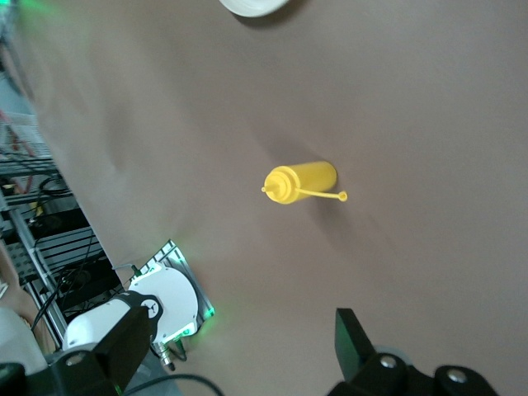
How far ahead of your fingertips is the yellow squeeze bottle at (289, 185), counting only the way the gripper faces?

approx. 22.5 centimetres

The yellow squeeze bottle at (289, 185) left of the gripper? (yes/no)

no

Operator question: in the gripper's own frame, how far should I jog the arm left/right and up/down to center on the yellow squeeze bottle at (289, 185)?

right by 4.0 centimetres, up by 5.1 centimetres

